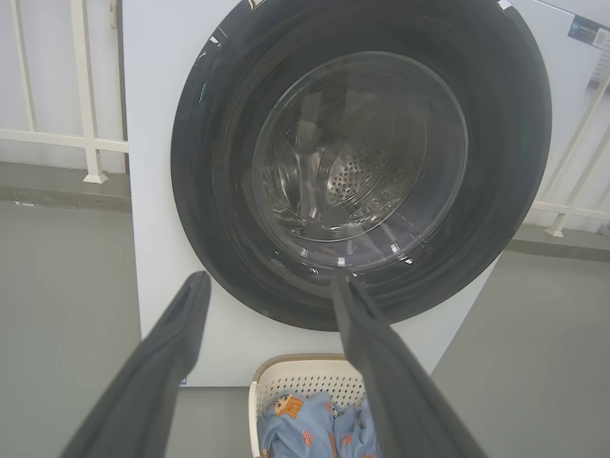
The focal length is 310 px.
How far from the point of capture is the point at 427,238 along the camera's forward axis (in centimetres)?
49.3

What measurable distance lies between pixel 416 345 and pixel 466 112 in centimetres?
43.5

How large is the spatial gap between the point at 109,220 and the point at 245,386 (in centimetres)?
85.9

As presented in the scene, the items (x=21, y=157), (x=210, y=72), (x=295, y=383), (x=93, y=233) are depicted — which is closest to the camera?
(x=210, y=72)

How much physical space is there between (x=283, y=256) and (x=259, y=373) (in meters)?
0.202

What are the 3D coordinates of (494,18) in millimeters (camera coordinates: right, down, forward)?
(196, -218, 338)

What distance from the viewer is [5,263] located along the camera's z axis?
78.8 cm

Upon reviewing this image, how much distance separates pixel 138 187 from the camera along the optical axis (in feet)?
1.274

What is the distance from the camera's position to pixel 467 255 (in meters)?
0.487

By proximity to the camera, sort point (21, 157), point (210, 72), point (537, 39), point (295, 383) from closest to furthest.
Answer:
point (210, 72)
point (537, 39)
point (295, 383)
point (21, 157)

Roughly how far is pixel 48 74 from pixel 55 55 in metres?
0.075

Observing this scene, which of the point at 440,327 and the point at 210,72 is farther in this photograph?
the point at 440,327

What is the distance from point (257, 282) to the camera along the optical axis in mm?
452

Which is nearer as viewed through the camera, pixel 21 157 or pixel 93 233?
pixel 93 233

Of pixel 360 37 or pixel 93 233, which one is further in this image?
pixel 93 233

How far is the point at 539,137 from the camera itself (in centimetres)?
41.0

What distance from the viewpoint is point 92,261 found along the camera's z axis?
0.870 m

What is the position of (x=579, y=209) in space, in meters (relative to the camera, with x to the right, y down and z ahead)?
(1.478, -0.104, 1.745)

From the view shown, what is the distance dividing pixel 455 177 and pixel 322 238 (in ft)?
0.699

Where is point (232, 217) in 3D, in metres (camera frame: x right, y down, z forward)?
(-0.096, -0.015, 0.412)

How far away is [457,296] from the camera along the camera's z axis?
58.5cm

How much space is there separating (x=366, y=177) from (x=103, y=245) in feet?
2.925

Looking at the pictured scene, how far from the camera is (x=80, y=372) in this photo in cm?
56.0
